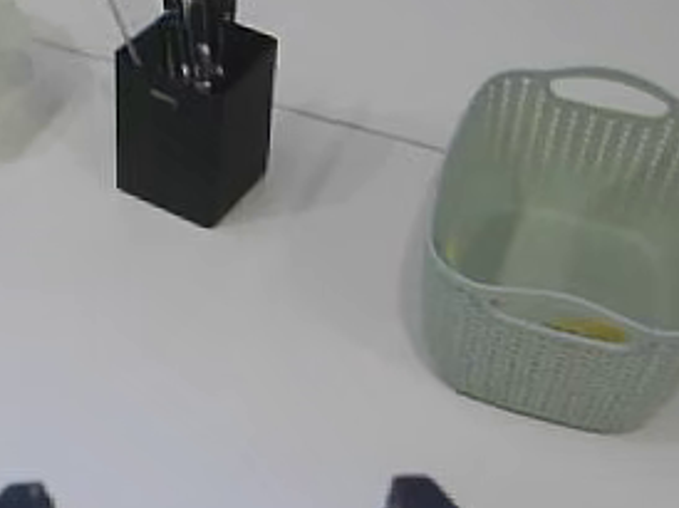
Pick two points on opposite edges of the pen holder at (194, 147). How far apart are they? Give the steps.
Physical size ≈ 9.4 cm
Opposite edges: (117, 121), (268, 126)
Size in the image = √((268 − 117)² + (126 − 121)²) = 151 px
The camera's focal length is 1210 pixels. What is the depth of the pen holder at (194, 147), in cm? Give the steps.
Depth = focal length × physical size / size in the image = 1210 × 9.4 / 151 = 75.3 cm
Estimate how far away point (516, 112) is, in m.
0.743
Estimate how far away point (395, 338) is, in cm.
69.5
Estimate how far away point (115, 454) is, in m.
0.628
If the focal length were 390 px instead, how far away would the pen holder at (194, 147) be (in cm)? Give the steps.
Depth = focal length × physical size / size in the image = 390 × 9.4 / 151 = 24.3 cm
